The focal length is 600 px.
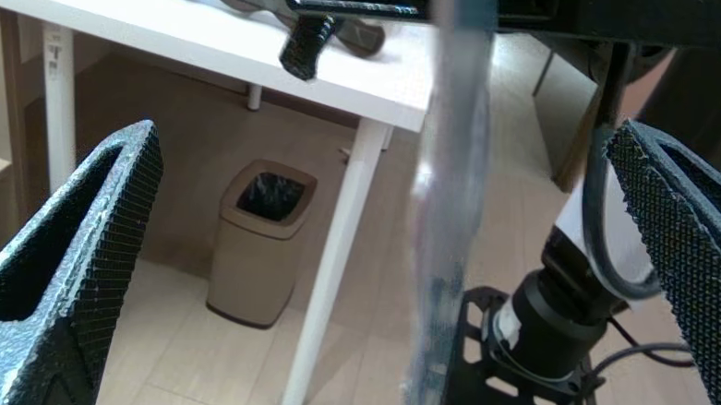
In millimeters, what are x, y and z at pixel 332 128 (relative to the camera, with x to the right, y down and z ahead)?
(-101, -250, 2033)

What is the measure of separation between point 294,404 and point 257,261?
278mm

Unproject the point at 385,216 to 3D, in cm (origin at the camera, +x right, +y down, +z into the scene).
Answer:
(6.6, 4.2, 172.7)

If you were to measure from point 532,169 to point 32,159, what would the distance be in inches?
65.47

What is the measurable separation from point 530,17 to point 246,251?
1085mm

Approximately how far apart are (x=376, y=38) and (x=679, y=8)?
66.9 centimetres

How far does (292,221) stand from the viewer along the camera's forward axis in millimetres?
1154

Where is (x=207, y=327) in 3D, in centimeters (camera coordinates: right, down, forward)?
(-32.7, 26.6, 126.2)

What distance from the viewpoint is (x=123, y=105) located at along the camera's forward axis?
180.8 centimetres

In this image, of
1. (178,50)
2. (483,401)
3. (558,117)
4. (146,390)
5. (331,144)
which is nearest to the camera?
(483,401)

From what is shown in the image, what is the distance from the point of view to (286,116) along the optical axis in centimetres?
201.8

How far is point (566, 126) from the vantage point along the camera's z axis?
7.642 feet

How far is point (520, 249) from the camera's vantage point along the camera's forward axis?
177.2cm

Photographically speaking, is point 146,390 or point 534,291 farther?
point 146,390

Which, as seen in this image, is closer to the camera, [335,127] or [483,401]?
[483,401]

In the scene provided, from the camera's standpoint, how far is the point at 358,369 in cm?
129.5

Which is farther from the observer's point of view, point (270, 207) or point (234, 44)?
point (270, 207)

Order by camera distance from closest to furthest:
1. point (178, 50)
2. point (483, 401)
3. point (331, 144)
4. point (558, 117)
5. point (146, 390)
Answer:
point (483, 401) < point (178, 50) < point (146, 390) < point (331, 144) < point (558, 117)

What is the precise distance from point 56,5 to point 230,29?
218 mm

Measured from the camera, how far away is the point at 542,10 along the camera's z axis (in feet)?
0.448

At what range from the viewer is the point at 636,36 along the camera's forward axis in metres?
0.136

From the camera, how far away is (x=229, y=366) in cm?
120.8

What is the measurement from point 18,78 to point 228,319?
668 mm
